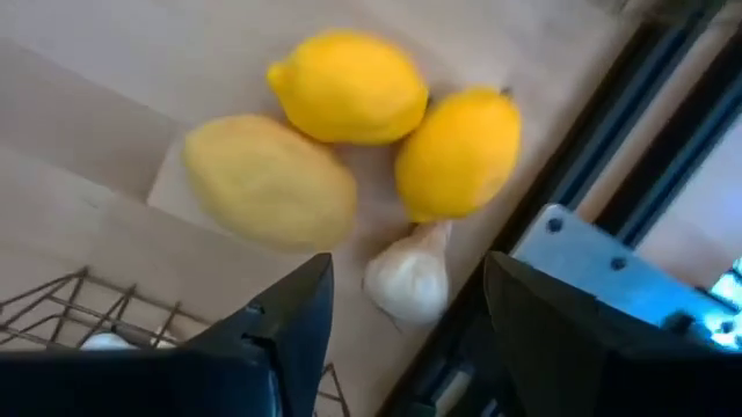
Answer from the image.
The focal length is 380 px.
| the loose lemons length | 0.07m |
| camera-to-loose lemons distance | 0.15m |
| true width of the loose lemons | 0.04m |
